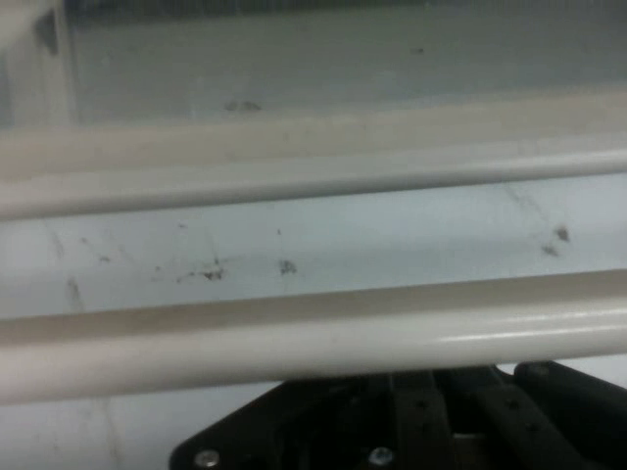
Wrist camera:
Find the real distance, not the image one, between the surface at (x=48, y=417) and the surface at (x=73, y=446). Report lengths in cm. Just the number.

1.7

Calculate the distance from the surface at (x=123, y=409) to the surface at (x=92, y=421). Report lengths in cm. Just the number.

1.4

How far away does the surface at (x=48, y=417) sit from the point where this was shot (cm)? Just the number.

25.4

